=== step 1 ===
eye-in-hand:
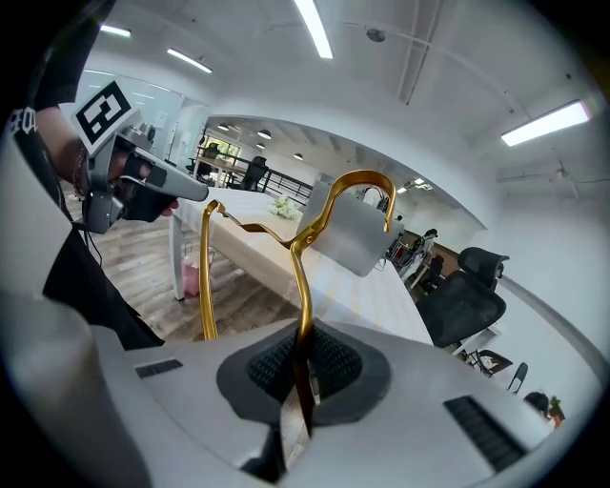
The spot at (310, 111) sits 255.5 cm from the camera.
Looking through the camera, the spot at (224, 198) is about 69.2 cm away.
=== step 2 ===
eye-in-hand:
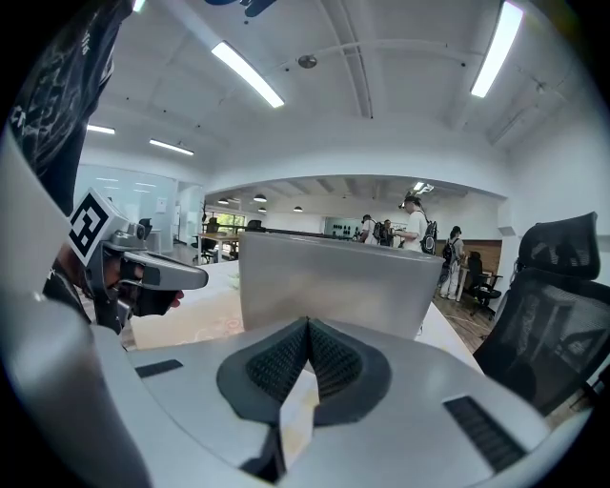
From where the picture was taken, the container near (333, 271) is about 16.7 cm away.
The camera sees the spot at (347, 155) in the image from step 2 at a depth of 258.6 cm.
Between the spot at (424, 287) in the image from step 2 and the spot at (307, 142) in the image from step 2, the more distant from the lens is the spot at (307, 142) in the image from step 2.
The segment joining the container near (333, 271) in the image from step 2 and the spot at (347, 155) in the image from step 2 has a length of 315.5 cm.
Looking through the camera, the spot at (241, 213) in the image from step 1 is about 60.6 cm away.
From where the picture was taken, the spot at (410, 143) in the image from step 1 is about 215.7 cm away.
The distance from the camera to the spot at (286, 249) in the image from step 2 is 19.1 cm.
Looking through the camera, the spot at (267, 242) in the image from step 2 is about 20.7 cm away.
